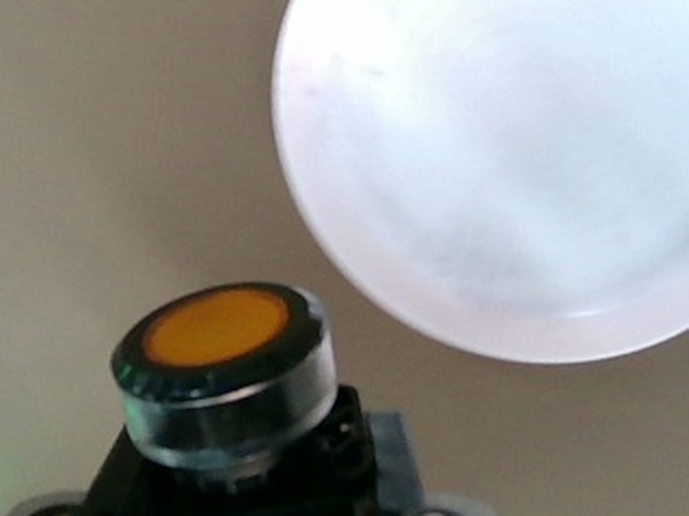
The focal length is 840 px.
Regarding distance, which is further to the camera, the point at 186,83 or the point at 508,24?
the point at 186,83

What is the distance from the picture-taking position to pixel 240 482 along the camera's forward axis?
0.133 metres

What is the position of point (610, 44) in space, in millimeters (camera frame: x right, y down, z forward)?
(90, -72, 277)

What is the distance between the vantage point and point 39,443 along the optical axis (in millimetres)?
470

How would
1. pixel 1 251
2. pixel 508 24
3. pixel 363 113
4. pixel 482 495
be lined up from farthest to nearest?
pixel 1 251
pixel 482 495
pixel 363 113
pixel 508 24

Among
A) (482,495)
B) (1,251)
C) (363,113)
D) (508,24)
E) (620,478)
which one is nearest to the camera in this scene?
(508,24)

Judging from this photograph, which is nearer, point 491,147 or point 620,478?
point 491,147

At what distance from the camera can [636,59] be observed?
275 mm

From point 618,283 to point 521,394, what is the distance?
6.7cm

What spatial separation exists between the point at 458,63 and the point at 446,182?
46mm

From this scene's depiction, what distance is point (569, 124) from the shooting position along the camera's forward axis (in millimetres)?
293

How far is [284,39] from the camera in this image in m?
0.311

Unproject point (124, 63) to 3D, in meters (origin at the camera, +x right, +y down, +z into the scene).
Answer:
(-0.097, -0.085, 0.357)

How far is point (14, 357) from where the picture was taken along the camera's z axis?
1.483 ft

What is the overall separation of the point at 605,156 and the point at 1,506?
40.2 cm

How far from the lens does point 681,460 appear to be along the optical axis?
13.07 inches

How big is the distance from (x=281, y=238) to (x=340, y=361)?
6.0 centimetres

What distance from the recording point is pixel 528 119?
0.976 feet

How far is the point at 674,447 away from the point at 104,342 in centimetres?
26.4

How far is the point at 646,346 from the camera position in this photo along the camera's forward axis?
0.995ft

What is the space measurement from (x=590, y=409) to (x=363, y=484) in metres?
0.225

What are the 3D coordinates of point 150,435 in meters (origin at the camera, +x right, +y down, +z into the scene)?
(-0.030, 0.027, 0.130)

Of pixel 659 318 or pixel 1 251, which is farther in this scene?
pixel 1 251
